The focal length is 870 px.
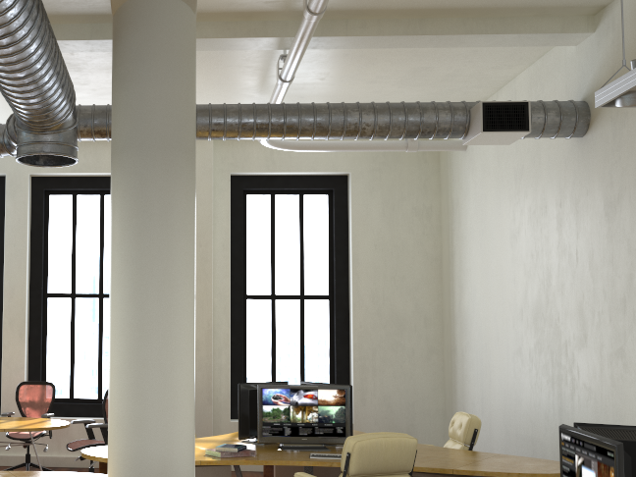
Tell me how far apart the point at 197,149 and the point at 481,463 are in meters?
6.00

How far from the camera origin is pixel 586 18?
8188 mm

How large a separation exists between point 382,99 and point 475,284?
2.42m

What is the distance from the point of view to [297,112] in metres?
7.82

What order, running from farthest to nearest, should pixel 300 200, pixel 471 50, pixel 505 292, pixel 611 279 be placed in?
pixel 300 200
pixel 505 292
pixel 471 50
pixel 611 279

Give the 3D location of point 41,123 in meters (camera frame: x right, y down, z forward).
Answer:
(-2.10, -0.91, 6.50)

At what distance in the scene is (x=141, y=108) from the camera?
5.07 meters

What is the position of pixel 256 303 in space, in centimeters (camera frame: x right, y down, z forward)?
(-134, 144, 1949)

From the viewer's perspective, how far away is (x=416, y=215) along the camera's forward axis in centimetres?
1217

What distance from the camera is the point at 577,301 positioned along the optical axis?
8361 millimetres

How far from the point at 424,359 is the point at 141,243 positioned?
752cm

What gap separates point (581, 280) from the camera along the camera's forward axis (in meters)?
8.30

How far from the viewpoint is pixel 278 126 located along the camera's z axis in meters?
7.79

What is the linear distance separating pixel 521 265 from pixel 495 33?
2.58m

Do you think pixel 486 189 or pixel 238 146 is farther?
pixel 238 146

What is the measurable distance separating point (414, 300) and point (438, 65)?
3.73 m

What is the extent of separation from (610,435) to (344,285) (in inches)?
314

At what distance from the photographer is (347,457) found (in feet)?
20.3

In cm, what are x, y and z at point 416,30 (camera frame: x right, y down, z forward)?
(80, -177, 795)

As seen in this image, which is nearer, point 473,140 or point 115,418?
point 115,418

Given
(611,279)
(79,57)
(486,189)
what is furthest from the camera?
(486,189)

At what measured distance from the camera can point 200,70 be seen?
8969 millimetres
